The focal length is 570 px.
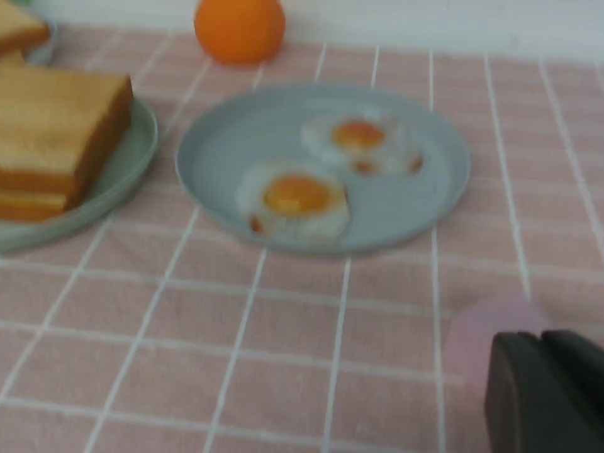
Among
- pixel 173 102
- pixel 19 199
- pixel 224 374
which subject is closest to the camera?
pixel 224 374

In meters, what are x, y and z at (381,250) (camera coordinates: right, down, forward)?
(0.045, 0.014, 0.322)

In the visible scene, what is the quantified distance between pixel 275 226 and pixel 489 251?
122 millimetres

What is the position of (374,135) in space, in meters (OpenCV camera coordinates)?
(0.050, -0.063, 0.396)

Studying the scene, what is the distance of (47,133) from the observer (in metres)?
0.334

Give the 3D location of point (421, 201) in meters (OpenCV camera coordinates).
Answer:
(0.074, -0.016, 0.353)

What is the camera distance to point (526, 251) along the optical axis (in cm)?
32.4

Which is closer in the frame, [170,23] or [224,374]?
[224,374]

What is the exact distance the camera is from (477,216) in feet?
1.136

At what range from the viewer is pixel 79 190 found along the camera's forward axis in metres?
0.327

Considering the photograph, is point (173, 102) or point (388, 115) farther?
point (173, 102)

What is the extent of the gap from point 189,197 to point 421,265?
0.149 m

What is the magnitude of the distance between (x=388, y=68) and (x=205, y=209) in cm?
25.2

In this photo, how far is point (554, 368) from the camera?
99 mm

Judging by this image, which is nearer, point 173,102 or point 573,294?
point 573,294

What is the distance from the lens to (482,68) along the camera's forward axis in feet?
1.627

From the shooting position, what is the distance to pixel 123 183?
1.087 feet

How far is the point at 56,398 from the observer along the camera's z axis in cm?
25.1

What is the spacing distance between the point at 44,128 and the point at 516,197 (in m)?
0.289

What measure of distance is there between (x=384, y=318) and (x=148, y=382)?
117mm

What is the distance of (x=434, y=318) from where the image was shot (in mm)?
286

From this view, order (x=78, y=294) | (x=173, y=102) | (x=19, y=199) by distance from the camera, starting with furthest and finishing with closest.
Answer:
(x=173, y=102) → (x=19, y=199) → (x=78, y=294)

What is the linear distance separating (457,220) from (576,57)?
26.9 cm
